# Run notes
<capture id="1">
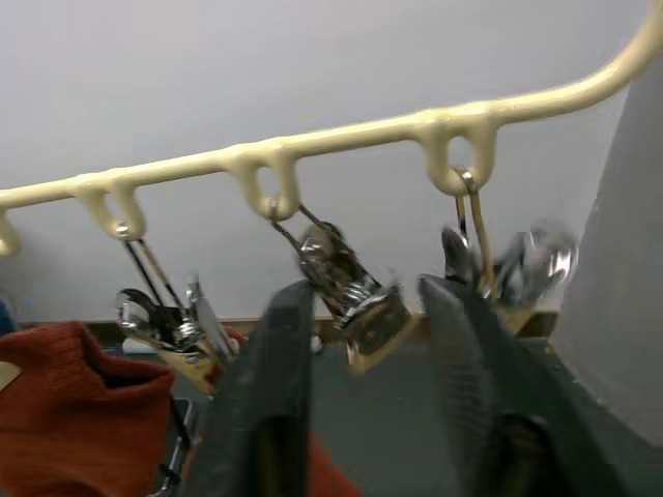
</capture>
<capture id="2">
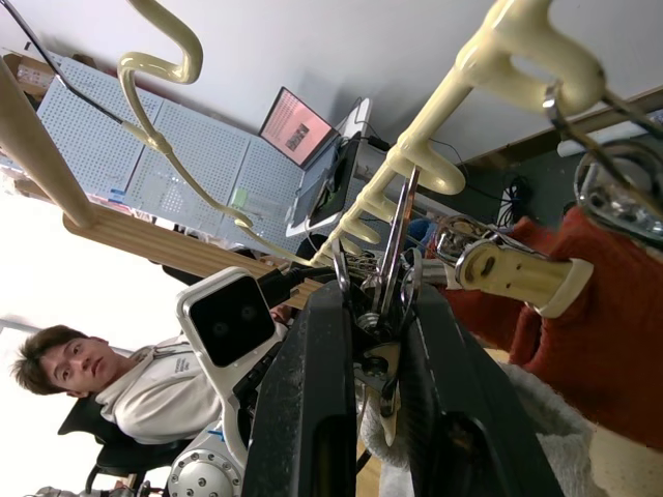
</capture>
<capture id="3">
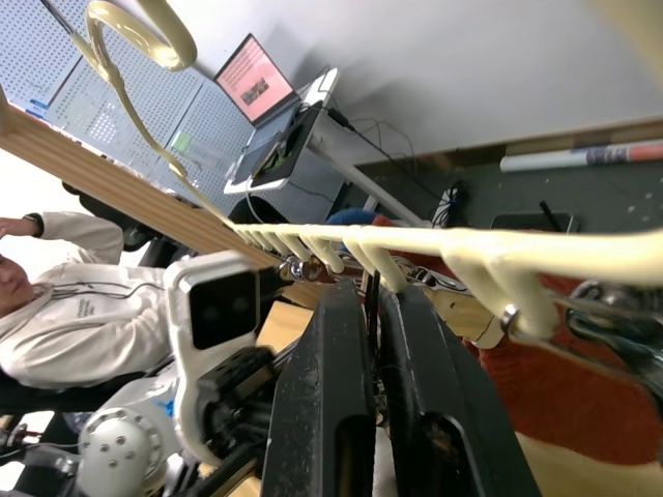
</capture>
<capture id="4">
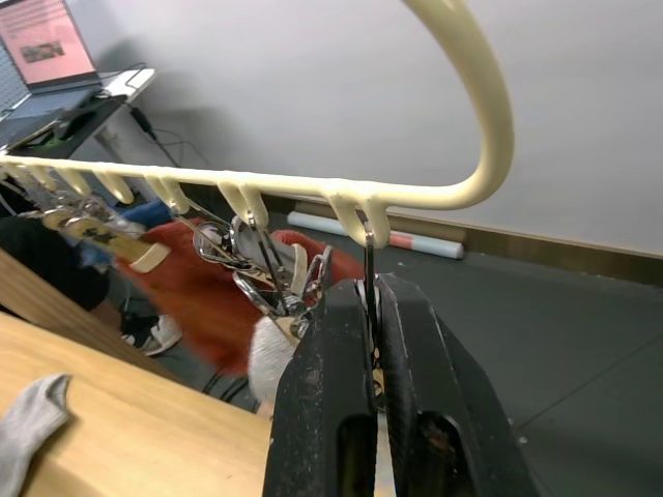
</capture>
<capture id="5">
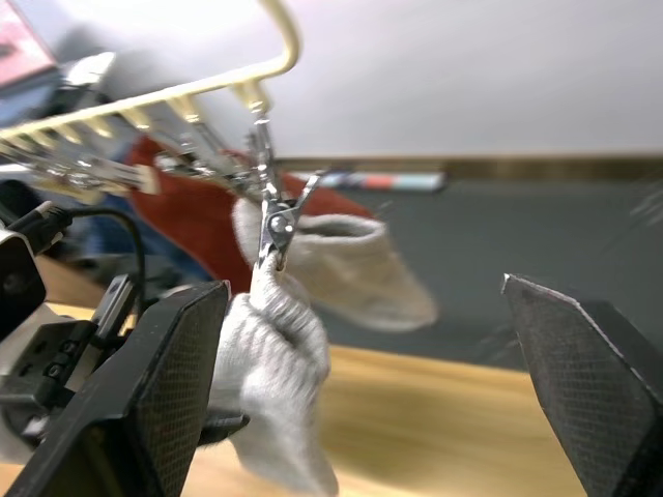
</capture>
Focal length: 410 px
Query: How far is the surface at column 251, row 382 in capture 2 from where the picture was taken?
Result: 8.8 inches
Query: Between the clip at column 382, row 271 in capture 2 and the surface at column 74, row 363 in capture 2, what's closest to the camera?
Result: the clip at column 382, row 271 in capture 2
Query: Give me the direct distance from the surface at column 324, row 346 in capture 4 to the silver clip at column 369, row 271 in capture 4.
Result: 1.2 inches
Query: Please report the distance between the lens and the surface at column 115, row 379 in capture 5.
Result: 2.4 inches
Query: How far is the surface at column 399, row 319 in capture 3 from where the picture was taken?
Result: 3.0 inches
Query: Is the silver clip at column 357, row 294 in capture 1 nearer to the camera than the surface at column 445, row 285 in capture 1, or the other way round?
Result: the surface at column 445, row 285 in capture 1
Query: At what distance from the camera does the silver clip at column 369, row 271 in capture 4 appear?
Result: 3.8 inches
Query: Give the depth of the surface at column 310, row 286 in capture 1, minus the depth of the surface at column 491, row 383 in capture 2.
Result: 1.5 inches
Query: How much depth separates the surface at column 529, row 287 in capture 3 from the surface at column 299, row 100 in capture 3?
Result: 49.2 inches
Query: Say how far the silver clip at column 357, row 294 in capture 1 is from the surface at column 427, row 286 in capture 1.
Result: 0.9 inches
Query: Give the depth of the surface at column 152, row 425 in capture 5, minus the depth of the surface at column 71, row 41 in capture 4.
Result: -39.1 inches
